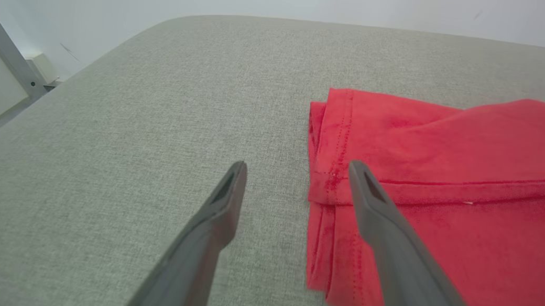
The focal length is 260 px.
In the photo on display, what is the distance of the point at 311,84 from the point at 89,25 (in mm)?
730

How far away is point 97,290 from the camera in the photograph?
0.14 meters

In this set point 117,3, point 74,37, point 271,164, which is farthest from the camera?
point 74,37

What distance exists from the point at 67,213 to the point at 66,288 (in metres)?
0.05

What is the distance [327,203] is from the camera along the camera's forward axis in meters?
0.15

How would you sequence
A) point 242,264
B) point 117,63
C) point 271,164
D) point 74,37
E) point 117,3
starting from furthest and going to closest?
point 74,37, point 117,3, point 117,63, point 271,164, point 242,264

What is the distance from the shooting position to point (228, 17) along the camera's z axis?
0.41 meters

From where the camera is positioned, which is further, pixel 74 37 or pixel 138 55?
pixel 74 37

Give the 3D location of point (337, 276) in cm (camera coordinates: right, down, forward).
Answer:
(3.2, 6.2, 12.2)

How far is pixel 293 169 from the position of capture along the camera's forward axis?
0.17m

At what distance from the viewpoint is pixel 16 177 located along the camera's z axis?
189 mm

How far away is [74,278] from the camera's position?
0.457 feet

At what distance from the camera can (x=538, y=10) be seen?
44.5cm

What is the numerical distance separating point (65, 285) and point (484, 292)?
21.9cm

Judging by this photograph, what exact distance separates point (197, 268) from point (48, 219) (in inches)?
6.09

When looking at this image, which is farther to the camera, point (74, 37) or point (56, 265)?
point (74, 37)

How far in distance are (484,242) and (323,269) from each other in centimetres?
9.2

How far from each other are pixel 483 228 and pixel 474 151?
0.05 metres

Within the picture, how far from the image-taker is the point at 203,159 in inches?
7.14

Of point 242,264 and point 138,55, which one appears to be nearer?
point 242,264

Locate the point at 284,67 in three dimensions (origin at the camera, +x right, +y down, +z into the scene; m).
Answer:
(0.013, -0.087, 0.260)

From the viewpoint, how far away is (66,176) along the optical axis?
0.18 meters

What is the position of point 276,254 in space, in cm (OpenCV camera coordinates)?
(0.3, 5.6, 13.7)
